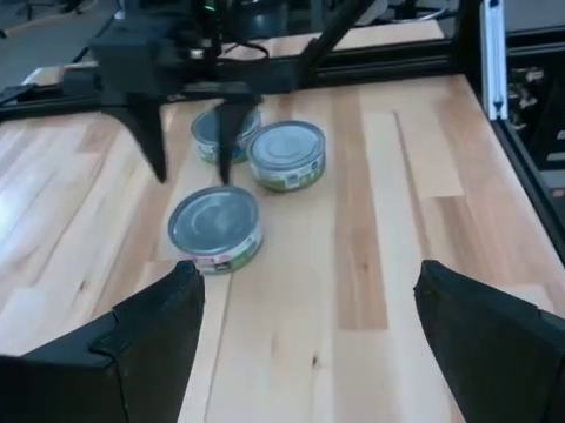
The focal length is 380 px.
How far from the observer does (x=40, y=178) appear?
49.9 centimetres

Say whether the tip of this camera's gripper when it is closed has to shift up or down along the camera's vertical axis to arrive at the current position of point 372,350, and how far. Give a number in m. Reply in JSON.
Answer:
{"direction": "down", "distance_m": 0.085}

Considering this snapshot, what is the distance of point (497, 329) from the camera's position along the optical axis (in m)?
0.072

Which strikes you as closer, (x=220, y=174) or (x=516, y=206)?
(x=220, y=174)

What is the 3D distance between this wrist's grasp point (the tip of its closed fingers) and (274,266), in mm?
244

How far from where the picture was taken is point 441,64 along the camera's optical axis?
53.3 cm

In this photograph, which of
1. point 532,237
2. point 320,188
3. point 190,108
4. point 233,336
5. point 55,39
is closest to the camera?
point 233,336

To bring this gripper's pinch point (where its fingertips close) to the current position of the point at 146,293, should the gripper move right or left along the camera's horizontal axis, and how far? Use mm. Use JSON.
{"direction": "left", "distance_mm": 37}

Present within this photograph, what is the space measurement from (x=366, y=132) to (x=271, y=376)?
31.2cm

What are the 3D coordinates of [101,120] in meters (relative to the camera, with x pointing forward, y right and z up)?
(0.582, -0.280, 0.141)

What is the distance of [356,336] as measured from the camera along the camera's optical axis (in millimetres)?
295

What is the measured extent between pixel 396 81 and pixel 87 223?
1.460 ft

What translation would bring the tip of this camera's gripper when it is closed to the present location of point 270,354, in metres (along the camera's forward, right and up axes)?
(0.184, -0.017, -0.091)

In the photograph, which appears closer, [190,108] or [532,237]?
[532,237]

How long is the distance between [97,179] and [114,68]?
285 mm

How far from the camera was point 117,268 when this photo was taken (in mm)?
374

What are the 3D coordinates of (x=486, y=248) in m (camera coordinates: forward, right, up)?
(0.335, 0.178, -0.032)

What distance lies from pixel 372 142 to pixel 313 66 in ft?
0.529

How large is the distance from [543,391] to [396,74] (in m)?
0.542

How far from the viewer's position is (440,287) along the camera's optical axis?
91 mm

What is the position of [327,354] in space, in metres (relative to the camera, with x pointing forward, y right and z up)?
(0.288, 0.034, -0.108)

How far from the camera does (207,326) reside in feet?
1.043

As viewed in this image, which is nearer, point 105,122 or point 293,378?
point 293,378

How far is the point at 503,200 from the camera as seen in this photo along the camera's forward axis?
0.369 meters

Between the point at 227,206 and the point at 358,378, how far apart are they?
177 millimetres

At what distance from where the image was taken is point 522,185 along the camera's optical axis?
1.252ft

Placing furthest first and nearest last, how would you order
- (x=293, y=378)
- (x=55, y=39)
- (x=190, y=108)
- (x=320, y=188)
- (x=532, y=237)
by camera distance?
(x=55, y=39) > (x=190, y=108) > (x=320, y=188) > (x=532, y=237) > (x=293, y=378)
